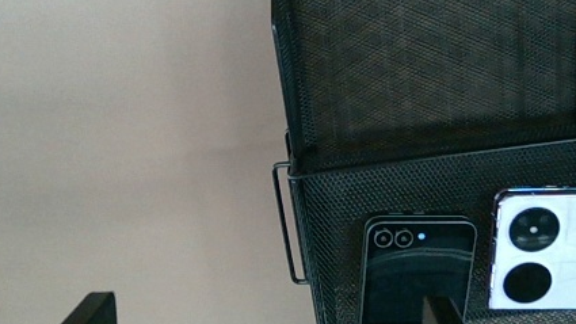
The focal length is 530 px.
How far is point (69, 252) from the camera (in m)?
0.502
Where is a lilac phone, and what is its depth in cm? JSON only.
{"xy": [552, 248], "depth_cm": 33.7}
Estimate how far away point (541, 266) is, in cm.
34.1
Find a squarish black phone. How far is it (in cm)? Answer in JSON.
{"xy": [415, 273], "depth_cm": 34.0}
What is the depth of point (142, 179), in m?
0.479
